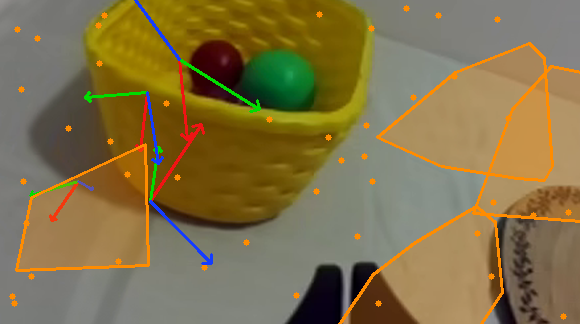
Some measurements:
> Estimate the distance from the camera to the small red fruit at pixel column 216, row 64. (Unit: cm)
Around 42.7 cm
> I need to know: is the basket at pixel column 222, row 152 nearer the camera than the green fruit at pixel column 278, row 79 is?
Yes
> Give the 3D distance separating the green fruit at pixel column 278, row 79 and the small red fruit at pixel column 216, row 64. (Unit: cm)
Around 5.8 cm
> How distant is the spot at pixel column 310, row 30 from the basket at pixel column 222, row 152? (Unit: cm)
Around 21.0 cm
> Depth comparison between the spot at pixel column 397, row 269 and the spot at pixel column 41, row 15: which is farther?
The spot at pixel column 41, row 15
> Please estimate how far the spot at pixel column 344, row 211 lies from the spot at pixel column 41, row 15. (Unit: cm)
Around 39.2 cm
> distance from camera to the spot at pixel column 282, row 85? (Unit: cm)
Around 41.3 cm
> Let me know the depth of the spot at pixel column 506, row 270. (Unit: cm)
Around 37.1 cm
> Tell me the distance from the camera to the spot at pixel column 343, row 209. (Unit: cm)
Around 40.6 cm
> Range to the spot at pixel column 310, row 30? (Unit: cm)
Around 46.1 cm
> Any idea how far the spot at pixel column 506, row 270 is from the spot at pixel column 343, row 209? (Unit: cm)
Around 14.0 cm
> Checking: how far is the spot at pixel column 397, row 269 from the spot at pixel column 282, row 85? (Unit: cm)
Around 17.1 cm
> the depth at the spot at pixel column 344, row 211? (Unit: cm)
Around 40.4 cm
